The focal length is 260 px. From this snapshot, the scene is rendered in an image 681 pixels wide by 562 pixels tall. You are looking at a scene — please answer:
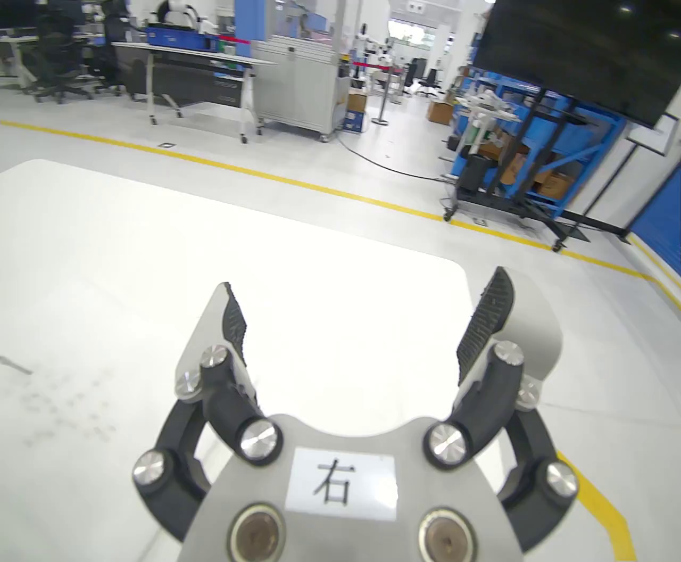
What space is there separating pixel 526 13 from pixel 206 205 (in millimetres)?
1942

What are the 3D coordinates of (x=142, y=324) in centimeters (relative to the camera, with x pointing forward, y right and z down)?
(31.2, -24.9, 8.0)

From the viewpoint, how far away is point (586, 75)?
1.399 meters

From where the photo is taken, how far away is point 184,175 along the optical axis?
207.5 cm

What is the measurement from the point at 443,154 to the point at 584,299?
8.075 ft

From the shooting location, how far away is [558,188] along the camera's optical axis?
211.3 centimetres

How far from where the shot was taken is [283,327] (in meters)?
0.338

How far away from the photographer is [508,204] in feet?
6.668

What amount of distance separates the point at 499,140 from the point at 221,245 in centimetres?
288.3

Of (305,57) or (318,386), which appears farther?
(305,57)

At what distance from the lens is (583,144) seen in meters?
1.878

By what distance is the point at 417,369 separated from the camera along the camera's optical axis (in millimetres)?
318

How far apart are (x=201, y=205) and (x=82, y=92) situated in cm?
459.7

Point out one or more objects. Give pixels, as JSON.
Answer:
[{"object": "mat", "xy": [63, 405]}]

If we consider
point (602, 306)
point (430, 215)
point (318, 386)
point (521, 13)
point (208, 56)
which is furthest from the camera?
point (208, 56)

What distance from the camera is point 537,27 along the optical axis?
127.8cm

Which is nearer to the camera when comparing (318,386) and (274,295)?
(318,386)

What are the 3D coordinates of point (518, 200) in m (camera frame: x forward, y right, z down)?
(2.054, 1.507, -0.512)
